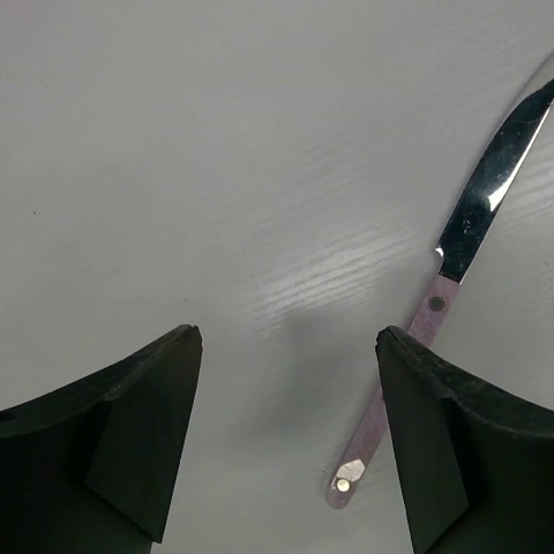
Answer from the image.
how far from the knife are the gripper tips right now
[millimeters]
approx. 126 millimeters
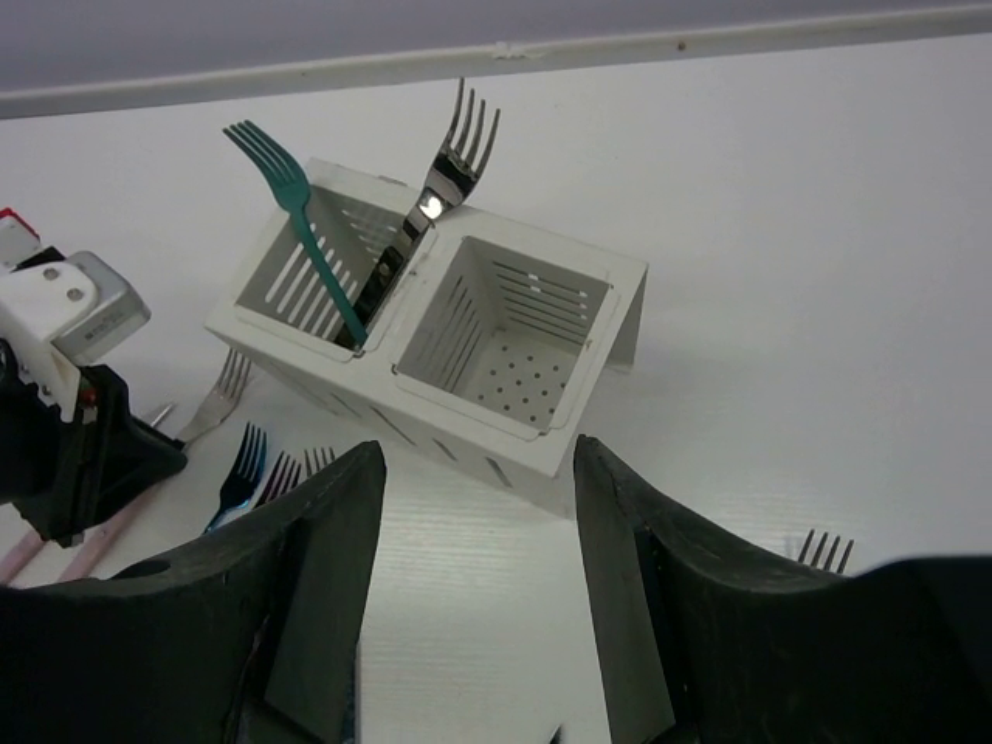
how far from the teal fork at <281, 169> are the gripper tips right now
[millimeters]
approx. 213 millimeters
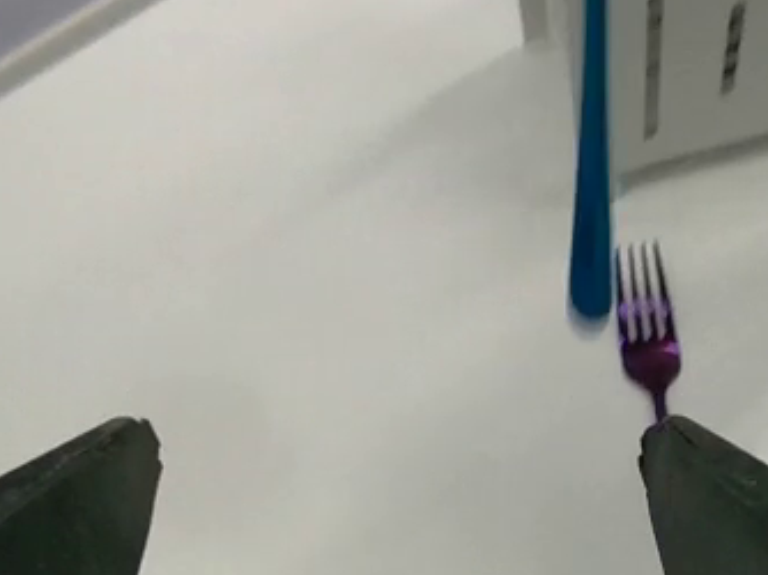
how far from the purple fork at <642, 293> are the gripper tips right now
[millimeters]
approx. 255 millimeters
